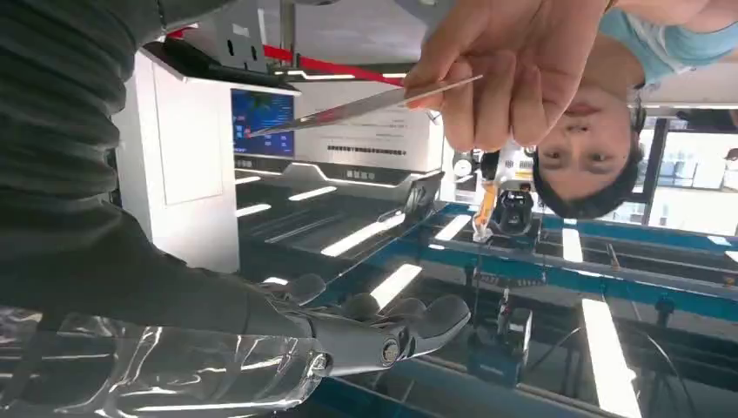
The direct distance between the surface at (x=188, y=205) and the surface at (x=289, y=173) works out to four hundred ninety-two centimetres.
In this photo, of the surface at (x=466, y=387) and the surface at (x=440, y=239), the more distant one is the surface at (x=440, y=239).
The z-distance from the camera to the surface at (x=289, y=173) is eight hundred twenty-eight centimetres.
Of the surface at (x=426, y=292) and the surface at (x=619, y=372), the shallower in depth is the surface at (x=619, y=372).
